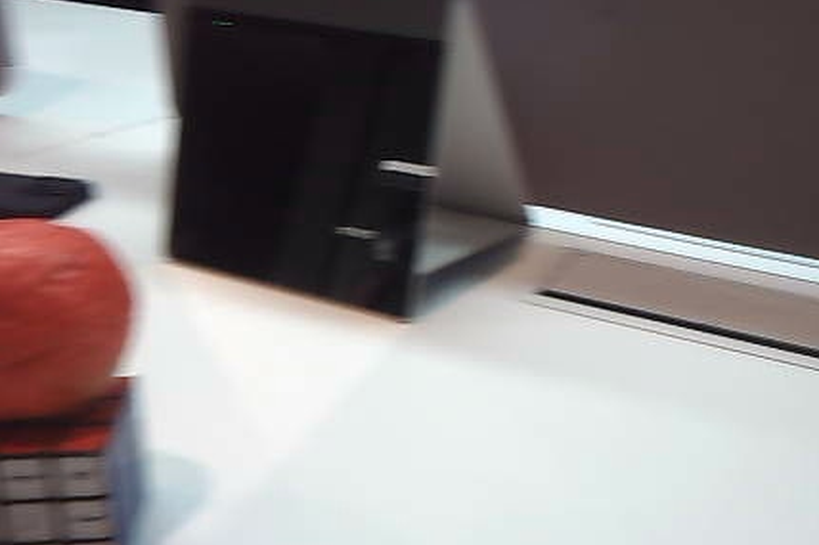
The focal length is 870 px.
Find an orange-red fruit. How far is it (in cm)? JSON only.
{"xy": [23, 316], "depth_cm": 29.4}
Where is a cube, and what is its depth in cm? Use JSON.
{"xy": [27, 500], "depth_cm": 30.9}
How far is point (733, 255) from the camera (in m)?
0.703
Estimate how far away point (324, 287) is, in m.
0.573
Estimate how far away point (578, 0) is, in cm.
65.9
